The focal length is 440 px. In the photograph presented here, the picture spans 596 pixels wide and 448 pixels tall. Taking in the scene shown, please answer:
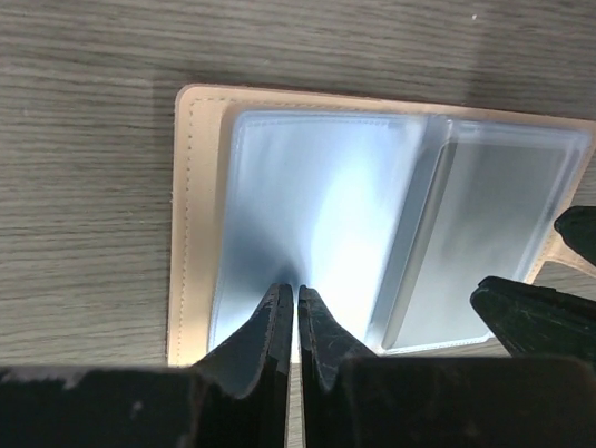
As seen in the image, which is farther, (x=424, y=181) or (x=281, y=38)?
(x=424, y=181)

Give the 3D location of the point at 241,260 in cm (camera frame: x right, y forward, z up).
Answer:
(-1.8, 14.1, -1.2)

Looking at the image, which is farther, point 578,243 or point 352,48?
point 578,243

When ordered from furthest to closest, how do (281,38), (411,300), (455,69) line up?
(411,300), (455,69), (281,38)

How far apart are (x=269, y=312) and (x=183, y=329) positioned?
0.05m

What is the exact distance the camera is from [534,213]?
0.16 metres

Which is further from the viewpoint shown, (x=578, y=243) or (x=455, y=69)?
(x=578, y=243)

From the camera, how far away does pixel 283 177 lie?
131 millimetres

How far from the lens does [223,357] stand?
0.278 ft

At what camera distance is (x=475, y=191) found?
5.81 inches

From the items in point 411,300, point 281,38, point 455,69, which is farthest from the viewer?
point 411,300

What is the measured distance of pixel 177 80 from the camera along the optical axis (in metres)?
0.11

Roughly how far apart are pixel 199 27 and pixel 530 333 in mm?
124

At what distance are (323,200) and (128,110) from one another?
2.40 inches

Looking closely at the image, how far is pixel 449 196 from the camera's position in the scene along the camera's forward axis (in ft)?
0.48

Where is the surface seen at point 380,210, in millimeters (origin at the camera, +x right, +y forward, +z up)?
(28, 147, 5)

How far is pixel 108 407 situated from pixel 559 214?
0.18 metres

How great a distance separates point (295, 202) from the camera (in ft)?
0.45

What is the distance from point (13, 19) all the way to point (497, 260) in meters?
0.17

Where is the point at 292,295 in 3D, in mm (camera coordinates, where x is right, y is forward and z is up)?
(-2, 139, -23)

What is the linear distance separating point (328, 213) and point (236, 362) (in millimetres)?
69

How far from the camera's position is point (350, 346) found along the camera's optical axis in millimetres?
90

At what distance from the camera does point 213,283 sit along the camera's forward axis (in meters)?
0.14
